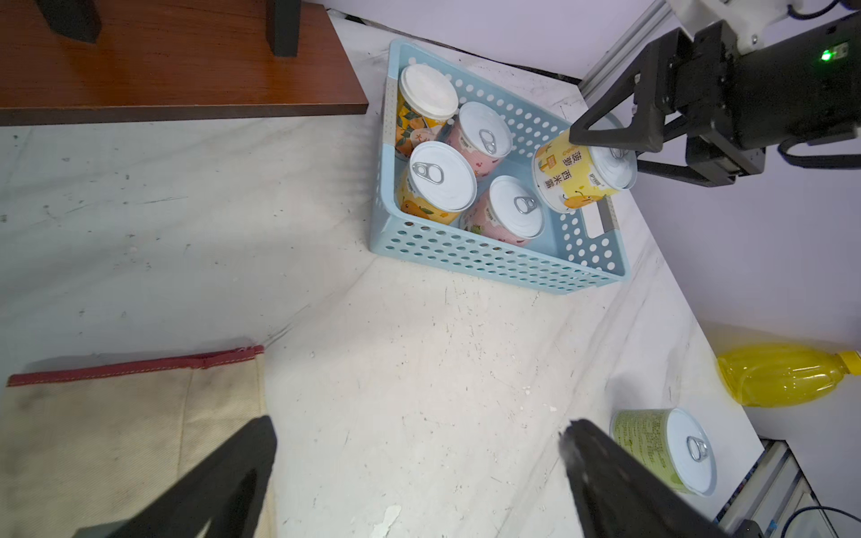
How far should you strafe to line up with the light blue basket at column 542, row 271? In cm, please. Number only. Use signs: + is right. 12.9
How far should you strafe to line up with the pink-labelled can at column 506, row 215? In cm, please. Number only. Count right as positive. 8.7
What's the approach distance from the fingertips to the light blue basket at column 542, row 271? In cm, please. Number only. 22.5
Along the gripper's pointing direction, would the pink-labelled can at column 506, row 215 lie beyond a 40 cm advance? Write 1 for yes and 0 for no. 0
